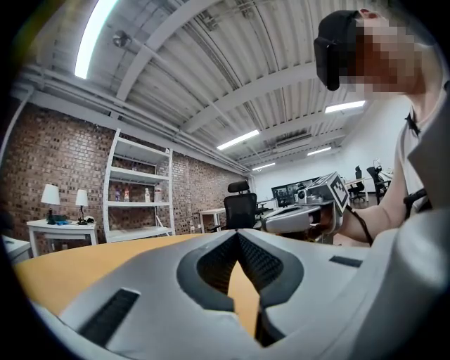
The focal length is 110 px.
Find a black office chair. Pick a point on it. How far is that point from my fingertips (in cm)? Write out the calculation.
Where the fingertips would meet: at (241, 224), depth ≈ 11.0 cm
Black office chair: at (240, 204), depth ≈ 148.4 cm
Ahead = object depth − fingertip depth = 148.4 − 11.0 = 137.4 cm
Right of the fingertips ≈ 8.9 cm
Down from the fingertips ≈ 36.7 cm
Straight-line distance = √(ahead² + right² + down²) = √(137.4² + 8.9² + 36.7²) = 142.5 cm
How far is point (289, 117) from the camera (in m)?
2.693
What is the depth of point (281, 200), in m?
4.833
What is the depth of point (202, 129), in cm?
280.1
